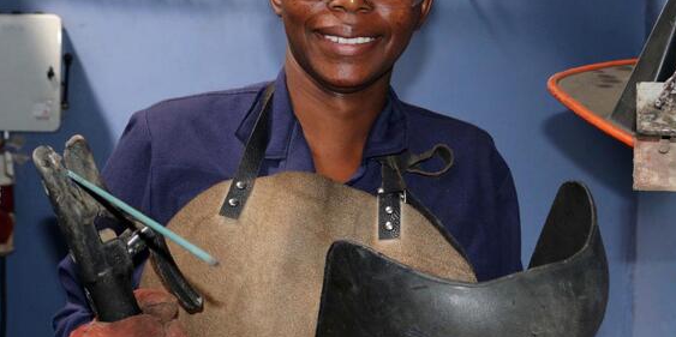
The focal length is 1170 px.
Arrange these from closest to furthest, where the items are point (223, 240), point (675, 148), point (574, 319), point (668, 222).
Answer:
point (675, 148) < point (574, 319) < point (223, 240) < point (668, 222)

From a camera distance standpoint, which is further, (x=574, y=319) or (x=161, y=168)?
(x=161, y=168)

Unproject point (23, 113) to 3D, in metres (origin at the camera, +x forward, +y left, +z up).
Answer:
(3.23, 0.88, 0.15)

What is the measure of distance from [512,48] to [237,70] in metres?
0.79

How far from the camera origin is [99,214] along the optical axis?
4.50 ft

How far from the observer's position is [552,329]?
1.22m

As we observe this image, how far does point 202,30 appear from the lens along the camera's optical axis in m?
3.29

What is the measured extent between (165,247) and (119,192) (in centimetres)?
23

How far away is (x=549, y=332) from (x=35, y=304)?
238cm

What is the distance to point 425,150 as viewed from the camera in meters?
1.80

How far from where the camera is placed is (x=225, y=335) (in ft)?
5.31

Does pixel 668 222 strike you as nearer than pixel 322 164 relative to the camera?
No

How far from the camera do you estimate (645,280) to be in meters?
3.40

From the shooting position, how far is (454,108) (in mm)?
3370

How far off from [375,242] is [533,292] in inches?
19.5

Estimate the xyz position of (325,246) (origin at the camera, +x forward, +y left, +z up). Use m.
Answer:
(1.66, 0.02, -0.11)

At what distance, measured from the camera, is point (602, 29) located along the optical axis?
340 cm

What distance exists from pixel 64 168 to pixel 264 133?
462 mm

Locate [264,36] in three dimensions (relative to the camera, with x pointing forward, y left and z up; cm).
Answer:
(330, 21, 37)

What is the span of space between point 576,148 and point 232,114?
72.6 inches

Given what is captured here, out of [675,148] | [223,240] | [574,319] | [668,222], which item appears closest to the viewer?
[675,148]

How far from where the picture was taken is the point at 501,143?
3386 millimetres

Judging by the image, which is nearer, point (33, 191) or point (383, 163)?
point (383, 163)
